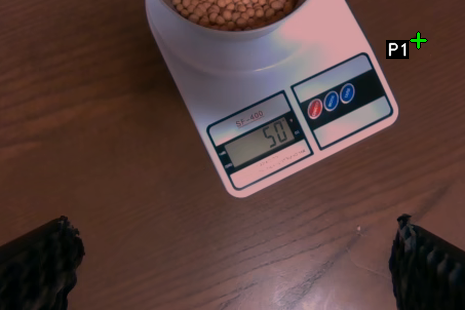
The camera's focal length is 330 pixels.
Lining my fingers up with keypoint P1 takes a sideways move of sixteen centimetres right.
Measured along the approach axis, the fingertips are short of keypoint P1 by twenty-two centimetres.
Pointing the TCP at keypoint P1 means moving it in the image up.
